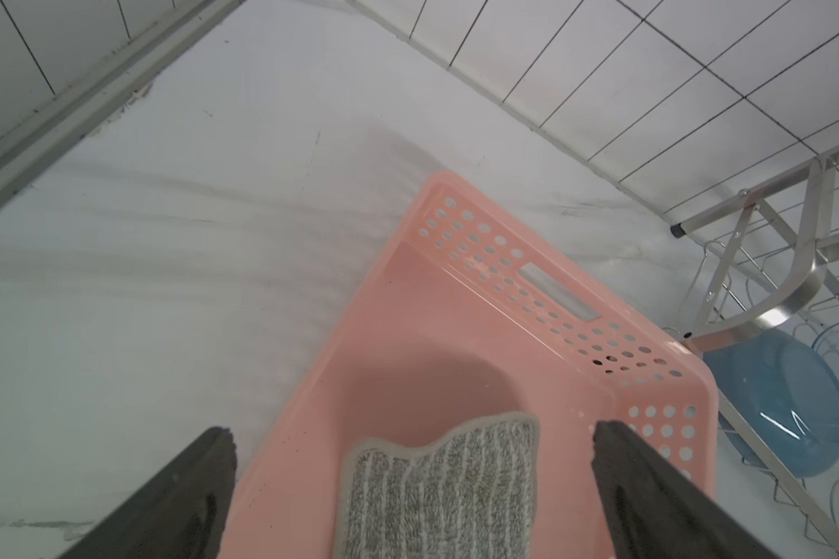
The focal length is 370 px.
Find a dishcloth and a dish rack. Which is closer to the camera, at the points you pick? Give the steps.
Dishcloth: pixel (440, 499), depth ≈ 23.2 cm
Dish rack: pixel (837, 493), depth ≈ 39.3 cm
Comparison: 23.2 < 39.3
Closer: dishcloth
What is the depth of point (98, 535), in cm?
6.0
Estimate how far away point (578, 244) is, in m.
0.403
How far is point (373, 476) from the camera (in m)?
0.231
